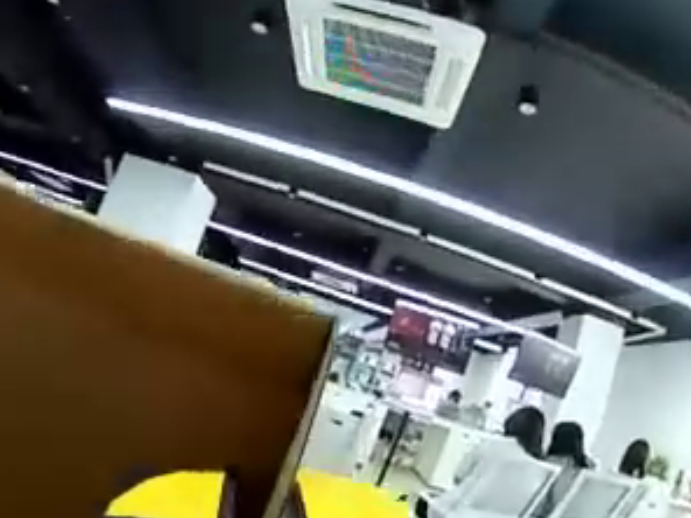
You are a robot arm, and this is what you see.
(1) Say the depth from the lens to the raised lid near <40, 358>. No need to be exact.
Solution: 0.13 m
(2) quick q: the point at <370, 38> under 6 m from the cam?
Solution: yes
